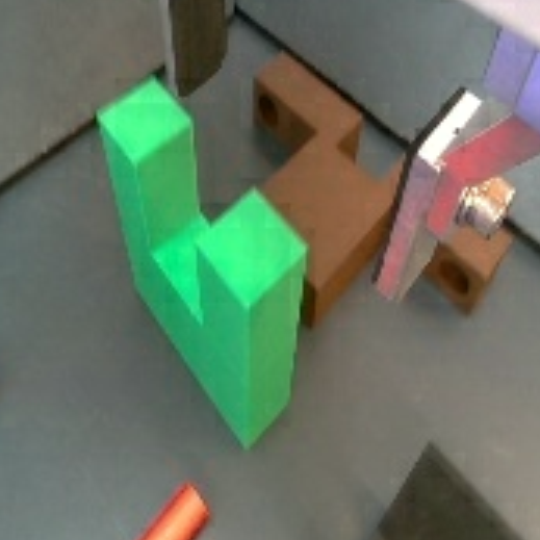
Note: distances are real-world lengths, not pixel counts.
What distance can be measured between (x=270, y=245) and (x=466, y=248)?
14.4 cm

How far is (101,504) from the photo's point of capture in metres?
0.233

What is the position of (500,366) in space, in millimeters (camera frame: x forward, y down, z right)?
(276, 40, 129)

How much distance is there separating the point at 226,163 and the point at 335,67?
10.3cm

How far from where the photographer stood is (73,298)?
28.4 centimetres

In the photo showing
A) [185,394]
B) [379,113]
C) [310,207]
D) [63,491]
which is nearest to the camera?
[63,491]

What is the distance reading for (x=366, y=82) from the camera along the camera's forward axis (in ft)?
1.154

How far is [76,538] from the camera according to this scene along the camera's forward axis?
22.6 cm

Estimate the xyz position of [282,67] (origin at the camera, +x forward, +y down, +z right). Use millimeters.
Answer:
(341, -107, 9)

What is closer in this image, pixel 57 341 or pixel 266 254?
pixel 266 254

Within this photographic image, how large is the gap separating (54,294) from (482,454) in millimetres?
245

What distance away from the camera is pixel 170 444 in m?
0.248

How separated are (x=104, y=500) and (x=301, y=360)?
11.4cm

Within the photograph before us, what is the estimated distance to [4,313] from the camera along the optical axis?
0.911 feet

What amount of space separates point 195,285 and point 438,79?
0.197m

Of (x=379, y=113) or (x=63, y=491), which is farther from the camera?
(x=379, y=113)

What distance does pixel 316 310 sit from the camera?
0.271 meters

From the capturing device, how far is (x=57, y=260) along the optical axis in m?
0.296

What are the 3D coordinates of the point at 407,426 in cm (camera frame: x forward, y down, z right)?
(25.8, 6.1, 7.2)

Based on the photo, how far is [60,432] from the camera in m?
0.248

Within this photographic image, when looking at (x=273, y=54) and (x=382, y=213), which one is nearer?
(x=382, y=213)

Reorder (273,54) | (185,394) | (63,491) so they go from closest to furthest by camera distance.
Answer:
1. (63,491)
2. (185,394)
3. (273,54)

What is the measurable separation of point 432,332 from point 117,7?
0.276m
